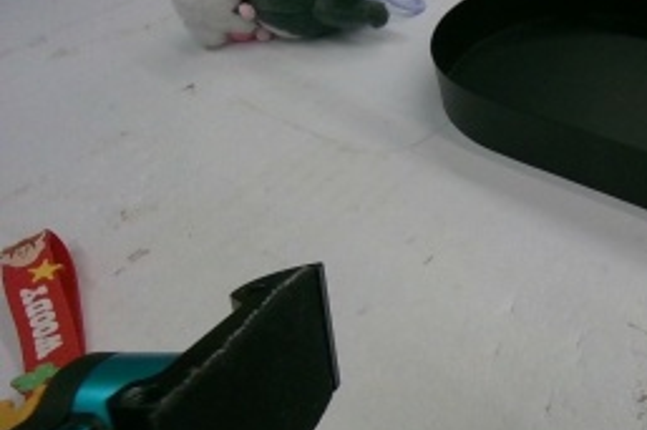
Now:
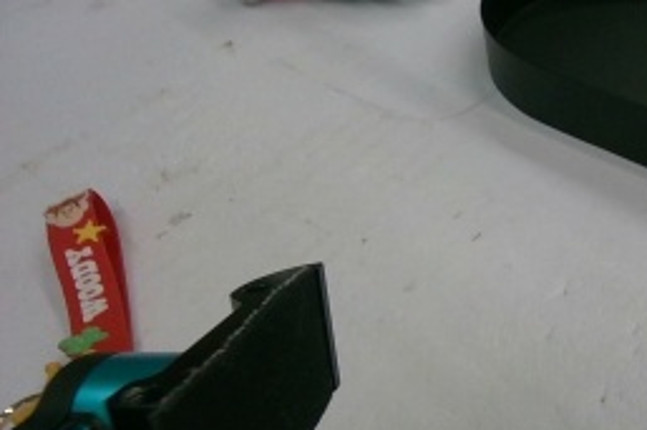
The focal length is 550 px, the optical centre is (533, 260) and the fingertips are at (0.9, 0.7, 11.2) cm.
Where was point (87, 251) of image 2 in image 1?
[42, 289]
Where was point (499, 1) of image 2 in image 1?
[449, 39]
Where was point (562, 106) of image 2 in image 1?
[512, 135]
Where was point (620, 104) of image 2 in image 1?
[562, 130]
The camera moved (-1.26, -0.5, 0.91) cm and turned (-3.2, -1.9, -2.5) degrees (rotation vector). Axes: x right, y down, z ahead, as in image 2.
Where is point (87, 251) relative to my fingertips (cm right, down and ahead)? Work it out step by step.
In image 1: (42, 289)
Lens distortion: small, but there's too little parallax to triangulate reliably
Depth by eye ≈ 20.1 cm
Right of the camera ≈ -16.5 cm
Down from the camera ≈ -0.4 cm
From the fingertips = (right, down, depth) - fingertips = (-16.5, -0.4, 20.1) - (0.9, 0.7, 11.2) = (-17.4, -1.1, 8.9) cm
Would the fingertips close on that exact spot? no
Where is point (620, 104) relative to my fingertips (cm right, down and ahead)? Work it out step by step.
In image 1: (562, 130)
Lens distortion: small
Without the rotation = (562, 130) rotated by (3.2, 1.9, 2.5) degrees = (587, 99)
Disparity in x = 587 - 620 = -33 px
Pixels from centre = 587 - 533 = 54 px
Depth = (focal length × move right - pixels from centre × move ahead) / disparity = (550 × (-1.26) - 54 × 0.91) / (-33) = (-693 - 49.14) / (-33) = -742.14 / (-33) = 22.5 cm
Right of the camera = (x - centre x) × depth / focal length = (620 - 533) × 22.5 / 550 = 3.6 cm
Down from the camera = (y - centre y) × depth / focal length = (104 - 260) × 22.5 / 550 = -6.4 cm
From the fingertips = (right, down, depth) - fingertips = (3.6, -6.4, 22.5) - (0.9, 0.7, 11.2) = (2.7, -7.1, 11.3) cm
Would the fingertips close on that exact spot? no
